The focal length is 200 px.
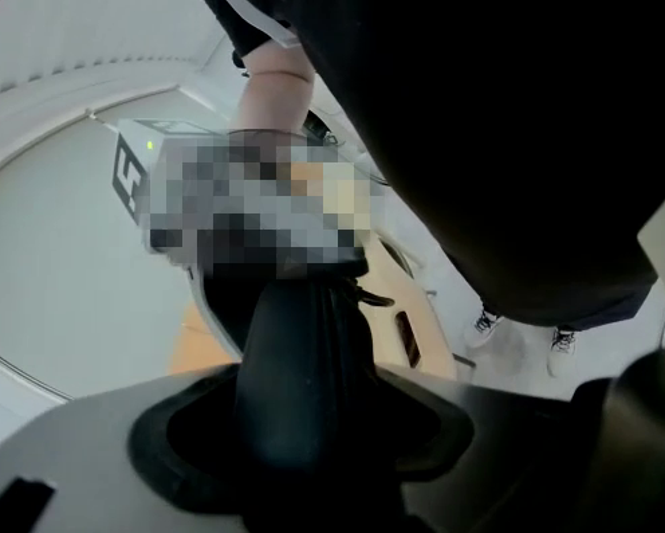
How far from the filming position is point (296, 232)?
9.5 cm

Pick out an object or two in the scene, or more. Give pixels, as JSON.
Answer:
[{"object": "dark shell", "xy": [302, 367]}]

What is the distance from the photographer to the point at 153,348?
0.640m

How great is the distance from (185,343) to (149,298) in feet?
1.164

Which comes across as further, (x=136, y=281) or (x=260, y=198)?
(x=136, y=281)

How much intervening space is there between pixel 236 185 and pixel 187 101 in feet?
10.804

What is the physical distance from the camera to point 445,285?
1.599 meters

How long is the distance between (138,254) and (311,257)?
1215 millimetres

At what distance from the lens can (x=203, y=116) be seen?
73.64 inches

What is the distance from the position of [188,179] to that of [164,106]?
9.248 feet

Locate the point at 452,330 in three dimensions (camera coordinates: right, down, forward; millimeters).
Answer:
(960, 504, 1477)

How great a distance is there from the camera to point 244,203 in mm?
93

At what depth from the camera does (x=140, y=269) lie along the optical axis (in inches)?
29.64

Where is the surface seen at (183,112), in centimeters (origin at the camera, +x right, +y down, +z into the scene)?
(-168.2, -184.0, 160.7)

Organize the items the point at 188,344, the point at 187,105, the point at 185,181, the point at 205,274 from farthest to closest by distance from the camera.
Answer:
the point at 187,105 → the point at 188,344 → the point at 205,274 → the point at 185,181

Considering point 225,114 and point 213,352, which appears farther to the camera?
point 225,114

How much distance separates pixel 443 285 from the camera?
161.0cm

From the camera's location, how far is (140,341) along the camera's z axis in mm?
608
